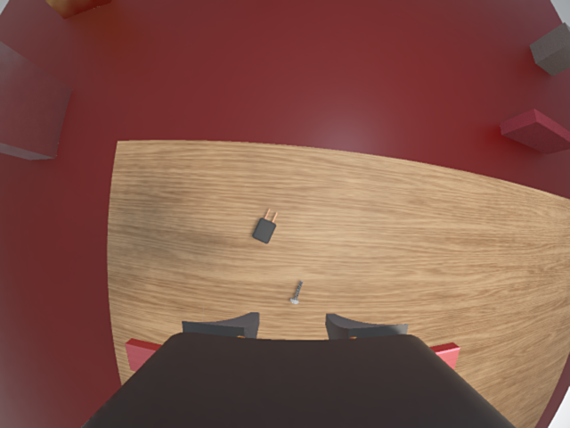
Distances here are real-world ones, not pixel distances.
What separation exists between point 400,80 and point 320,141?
69.5 centimetres

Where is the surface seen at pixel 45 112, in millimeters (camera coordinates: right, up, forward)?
(-1544, 653, 1057)

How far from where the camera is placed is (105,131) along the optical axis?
1.27 meters

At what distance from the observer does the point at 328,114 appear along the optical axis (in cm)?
132.2

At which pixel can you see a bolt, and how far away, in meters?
(297,291), 0.397 meters

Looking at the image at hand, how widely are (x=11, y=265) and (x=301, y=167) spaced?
8.021 feet

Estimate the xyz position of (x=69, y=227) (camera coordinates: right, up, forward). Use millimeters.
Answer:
(-1380, -89, 1247)

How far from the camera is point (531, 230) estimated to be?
432 mm

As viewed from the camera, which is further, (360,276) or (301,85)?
(301,85)

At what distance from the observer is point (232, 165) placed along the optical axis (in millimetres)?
406

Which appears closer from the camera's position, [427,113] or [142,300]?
[142,300]

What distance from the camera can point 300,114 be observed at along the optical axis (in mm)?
1316

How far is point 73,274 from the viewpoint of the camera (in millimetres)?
1243

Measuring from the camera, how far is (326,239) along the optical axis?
0.41m

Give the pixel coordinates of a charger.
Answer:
(264,229)

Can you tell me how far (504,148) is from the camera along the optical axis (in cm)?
137.8

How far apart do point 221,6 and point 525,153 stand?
2.55 m

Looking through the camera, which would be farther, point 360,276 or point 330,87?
point 330,87

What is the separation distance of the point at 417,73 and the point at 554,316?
60.50 inches
